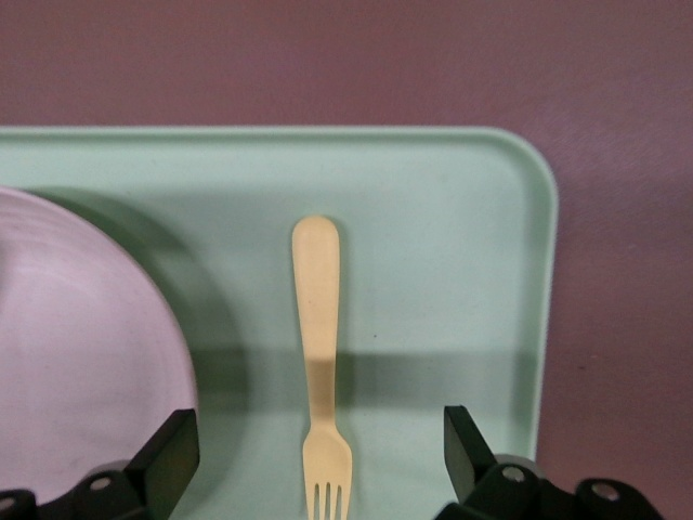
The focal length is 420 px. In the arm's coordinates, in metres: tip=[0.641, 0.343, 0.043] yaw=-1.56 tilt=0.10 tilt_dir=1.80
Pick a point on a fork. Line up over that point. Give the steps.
Fork: at (321, 358)
Where the gripper would land: (333, 375)
Error right in the picture ≈ -0.006 m
Error up in the picture ≈ 0.009 m
Picture right, in the arm's axes = (cos(yaw), sin(yaw)) = (cos(-1.56), sin(-1.56)) = (0.011, -1.000)
Picture up, in the arm's axes = (-sin(yaw), cos(yaw)) = (1.000, 0.011)
Move = error right × picture right + error up × picture up = -0.006 × (0.011, -1.000) + 0.009 × (1.000, 0.011) = (0.009, 0.006) m
Target = tip + move = (0.641, 0.343) + (0.009, 0.006) = (0.650, 0.349) m
Distance to move = √(0.009² + 0.006²) = 0.011 m
Lined up before the move (within 0.02 m)? 0.011 < 0.02, so yes
